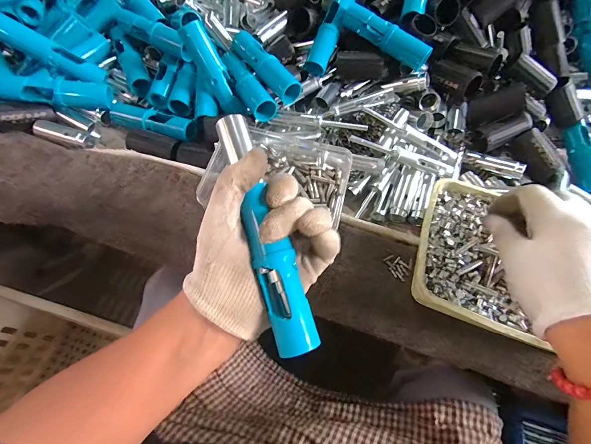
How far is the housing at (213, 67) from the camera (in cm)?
38.4
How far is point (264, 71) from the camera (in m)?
0.38
